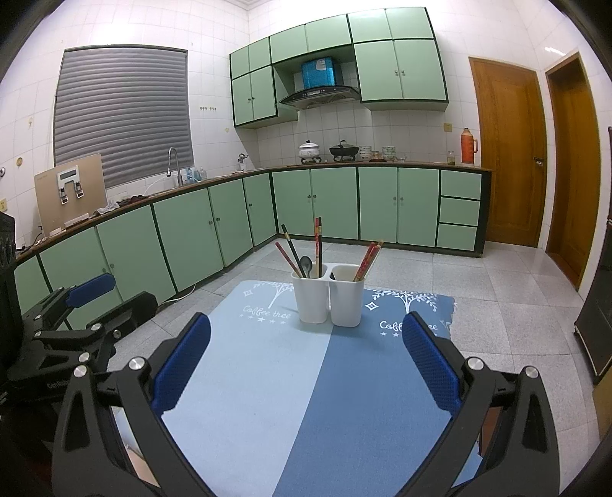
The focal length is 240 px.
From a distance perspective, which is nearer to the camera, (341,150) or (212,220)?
(212,220)

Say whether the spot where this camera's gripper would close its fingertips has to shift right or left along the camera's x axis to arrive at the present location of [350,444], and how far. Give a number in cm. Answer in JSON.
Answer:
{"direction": "right", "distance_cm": 6.2}

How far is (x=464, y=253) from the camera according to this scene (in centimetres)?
174.4

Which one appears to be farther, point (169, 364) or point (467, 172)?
point (467, 172)

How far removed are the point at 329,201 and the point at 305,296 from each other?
5.945 feet

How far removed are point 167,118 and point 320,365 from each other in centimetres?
236.5

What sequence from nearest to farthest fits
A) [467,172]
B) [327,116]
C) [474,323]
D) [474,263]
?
1. [474,323]
2. [467,172]
3. [474,263]
4. [327,116]

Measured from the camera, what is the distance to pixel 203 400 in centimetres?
32.4

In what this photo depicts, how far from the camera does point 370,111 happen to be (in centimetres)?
211.3

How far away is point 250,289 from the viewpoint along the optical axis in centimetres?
67.0

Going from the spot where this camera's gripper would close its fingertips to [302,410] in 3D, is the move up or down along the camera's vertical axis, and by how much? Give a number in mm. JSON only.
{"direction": "down", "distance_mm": 220}

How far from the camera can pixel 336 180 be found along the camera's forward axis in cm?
207.5

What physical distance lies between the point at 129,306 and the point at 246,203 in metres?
2.100

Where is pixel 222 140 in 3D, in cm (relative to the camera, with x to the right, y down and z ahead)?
(-96.6, -124.2, 234.8)

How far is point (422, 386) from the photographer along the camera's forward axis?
316mm

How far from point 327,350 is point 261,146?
2.993 metres

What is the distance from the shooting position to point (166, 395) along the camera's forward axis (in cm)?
6.5

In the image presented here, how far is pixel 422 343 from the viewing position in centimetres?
9.2

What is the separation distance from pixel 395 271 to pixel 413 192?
0.689 m

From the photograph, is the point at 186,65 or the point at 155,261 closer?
the point at 155,261

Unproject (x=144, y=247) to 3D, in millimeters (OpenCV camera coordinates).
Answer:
(-1066, -17, 1269)

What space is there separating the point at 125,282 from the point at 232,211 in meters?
1.088

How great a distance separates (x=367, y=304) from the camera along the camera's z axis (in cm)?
55.7

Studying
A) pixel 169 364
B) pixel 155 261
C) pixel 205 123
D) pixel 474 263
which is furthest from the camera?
pixel 205 123

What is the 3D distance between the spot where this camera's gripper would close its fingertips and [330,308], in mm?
421

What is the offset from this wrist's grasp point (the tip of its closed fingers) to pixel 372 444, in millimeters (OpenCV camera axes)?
(93, 241, 109)

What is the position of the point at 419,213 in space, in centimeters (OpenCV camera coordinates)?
(96.9, -30.7, 183.0)
